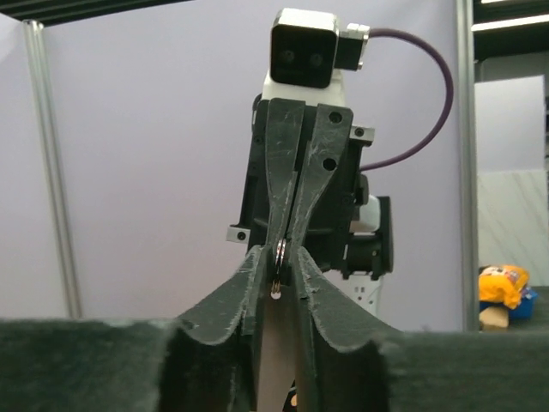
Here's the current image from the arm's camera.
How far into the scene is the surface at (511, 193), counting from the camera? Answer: 3.52 m from the camera.
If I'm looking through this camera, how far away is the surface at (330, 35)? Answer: 0.22 m from the camera.
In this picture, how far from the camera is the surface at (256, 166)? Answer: The surface at (256, 166) sits about 0.23 m away.
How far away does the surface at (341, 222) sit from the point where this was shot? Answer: The surface at (341, 222) sits about 0.23 m away.
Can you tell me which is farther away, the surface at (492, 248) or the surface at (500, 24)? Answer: My answer is the surface at (500, 24).
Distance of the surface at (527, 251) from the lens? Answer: It's roughly 3.54 m from the lens.
